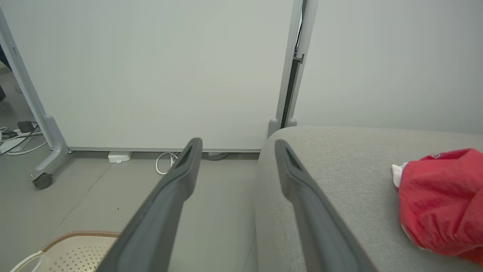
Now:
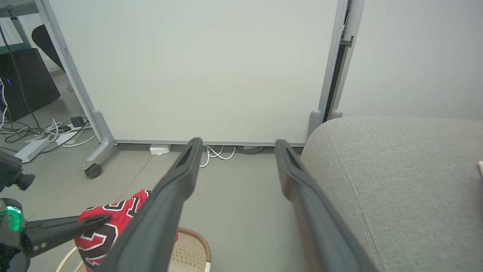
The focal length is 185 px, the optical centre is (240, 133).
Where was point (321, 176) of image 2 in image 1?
[270, 180]
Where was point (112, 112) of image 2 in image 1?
[66, 117]
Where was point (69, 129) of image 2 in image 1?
[15, 135]
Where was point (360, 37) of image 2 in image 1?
[309, 55]
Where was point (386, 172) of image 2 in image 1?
[318, 175]
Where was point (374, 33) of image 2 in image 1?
[322, 52]
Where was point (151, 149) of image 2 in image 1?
[110, 156]
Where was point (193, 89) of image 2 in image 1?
[155, 96]
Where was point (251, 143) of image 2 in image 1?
[215, 149]
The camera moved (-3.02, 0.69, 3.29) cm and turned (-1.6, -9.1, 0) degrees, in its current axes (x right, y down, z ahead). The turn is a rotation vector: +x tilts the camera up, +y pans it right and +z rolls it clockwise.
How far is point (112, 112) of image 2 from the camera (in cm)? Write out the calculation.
Match in image 1: (66, 117)
Lens distortion: too large to triangulate
Estimated depth: about 81.5 cm
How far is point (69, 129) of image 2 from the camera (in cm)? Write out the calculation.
Match in image 1: (15, 135)
Lens distortion: too large to triangulate
Estimated depth: about 113.2 cm
